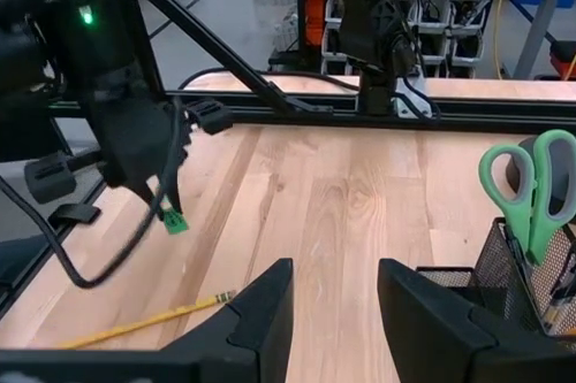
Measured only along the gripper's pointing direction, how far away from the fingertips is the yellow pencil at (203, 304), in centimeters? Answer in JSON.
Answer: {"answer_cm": 20.7}
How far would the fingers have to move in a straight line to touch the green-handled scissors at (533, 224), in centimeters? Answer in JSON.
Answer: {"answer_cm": 23.5}
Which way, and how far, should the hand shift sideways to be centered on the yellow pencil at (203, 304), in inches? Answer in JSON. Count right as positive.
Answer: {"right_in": -4.1}
